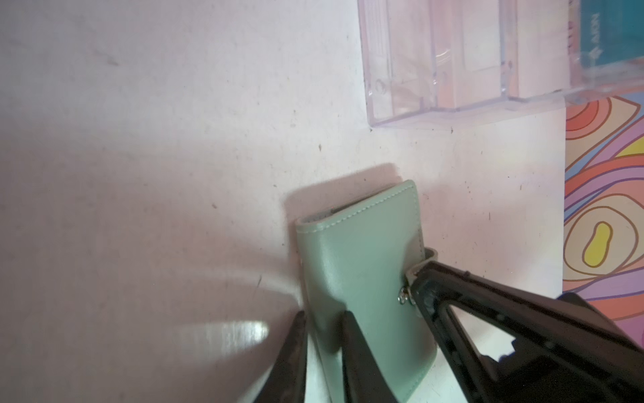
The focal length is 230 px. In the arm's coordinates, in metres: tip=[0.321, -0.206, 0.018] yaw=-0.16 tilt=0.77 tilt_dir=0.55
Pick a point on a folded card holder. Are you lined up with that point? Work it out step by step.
Folded card holder: pixel (366, 265)
Going straight down, the gripper lands at: (321, 328)
Gap right in the picture ≈ 0.020 m
Gap up in the picture ≈ 0.023 m
Picture right, in the arm's axes = (cos(yaw), sin(yaw)) = (cos(-0.16), sin(-0.16)) = (0.987, -0.159)
Picture up, in the arm's axes = (-sin(yaw), cos(yaw)) = (0.159, 0.987)
Move = gap right · picture right + gap up · picture up = 0.020 · (0.987, -0.159) + 0.023 · (0.159, 0.987) = (0.023, 0.020) m
Target = tip + move = (0.321, -0.206) + (0.023, 0.020) = (0.344, -0.186) m
Distance to move = √(0.023² + 0.020²) = 0.030 m
Lined up (within 0.02 m)? 0.030 ≥ 0.02, so no
